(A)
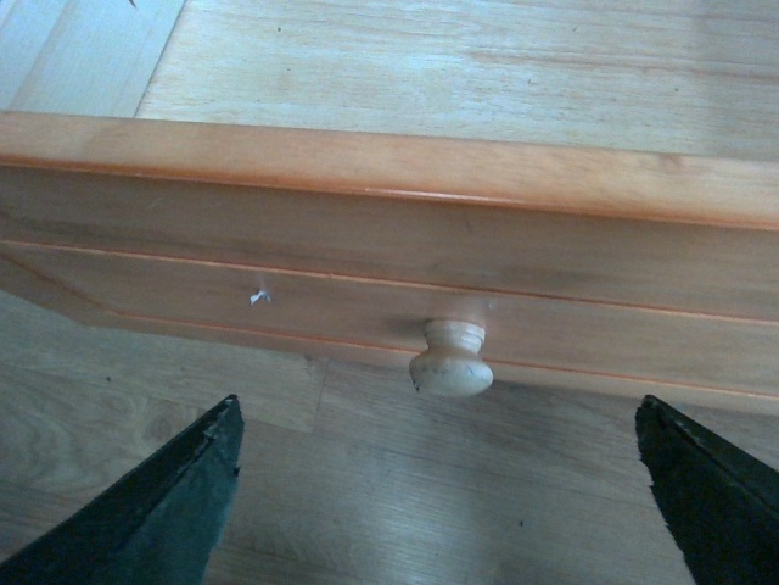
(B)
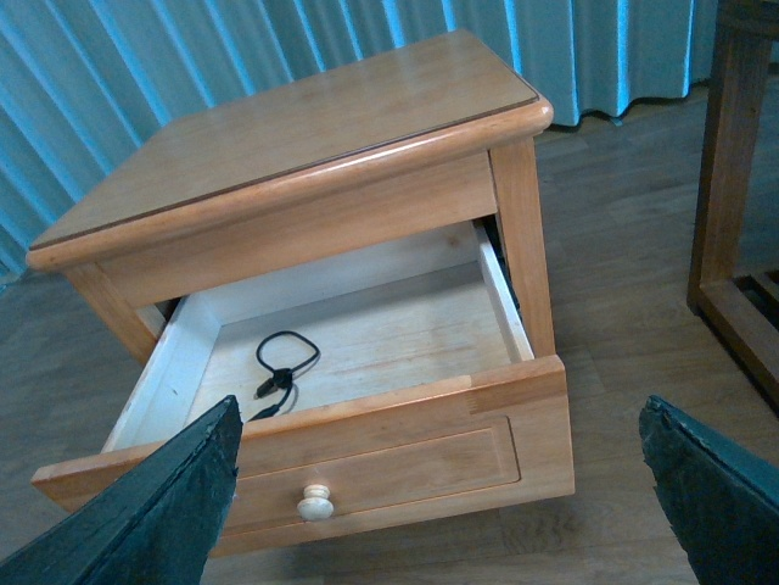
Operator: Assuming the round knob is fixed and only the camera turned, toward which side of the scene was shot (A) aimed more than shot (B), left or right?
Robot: Left
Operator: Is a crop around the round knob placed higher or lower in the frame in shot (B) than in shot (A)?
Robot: Lower
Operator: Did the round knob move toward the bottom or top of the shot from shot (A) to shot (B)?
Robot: Bottom
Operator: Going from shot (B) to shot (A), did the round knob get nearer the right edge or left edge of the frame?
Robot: Right edge
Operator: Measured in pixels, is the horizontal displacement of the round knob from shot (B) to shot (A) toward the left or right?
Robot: Right
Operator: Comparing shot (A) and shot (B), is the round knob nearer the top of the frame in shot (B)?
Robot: No
